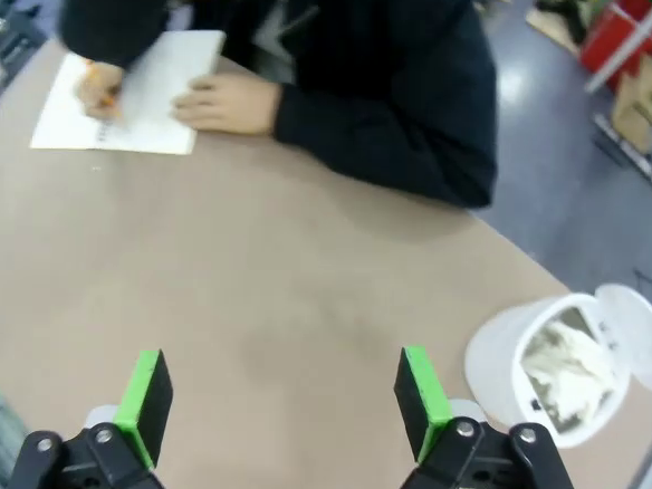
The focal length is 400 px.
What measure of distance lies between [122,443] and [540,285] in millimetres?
498

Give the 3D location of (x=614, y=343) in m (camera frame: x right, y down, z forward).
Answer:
(0.280, 0.092, 0.315)

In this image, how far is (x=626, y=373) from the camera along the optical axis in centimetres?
30.6

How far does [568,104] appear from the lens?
1.55 meters

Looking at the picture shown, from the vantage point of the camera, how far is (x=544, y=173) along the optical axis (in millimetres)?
1478

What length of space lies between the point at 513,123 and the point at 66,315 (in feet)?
5.45

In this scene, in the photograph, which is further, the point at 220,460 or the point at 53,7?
the point at 53,7

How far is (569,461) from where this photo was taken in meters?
0.41

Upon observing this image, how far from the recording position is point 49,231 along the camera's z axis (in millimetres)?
475

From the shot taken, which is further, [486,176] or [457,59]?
[486,176]

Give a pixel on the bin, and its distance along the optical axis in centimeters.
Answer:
(495, 374), 35.1 centimeters

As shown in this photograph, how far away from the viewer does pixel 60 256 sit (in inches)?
18.41

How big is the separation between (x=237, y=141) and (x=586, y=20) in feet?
7.16

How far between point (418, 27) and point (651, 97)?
1.54 m

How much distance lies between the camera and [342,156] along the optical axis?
44.5 centimetres

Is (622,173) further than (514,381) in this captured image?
Yes

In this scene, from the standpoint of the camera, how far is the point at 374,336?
0.45 metres

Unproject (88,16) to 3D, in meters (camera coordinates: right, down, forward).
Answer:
(-0.195, -0.193, 0.258)
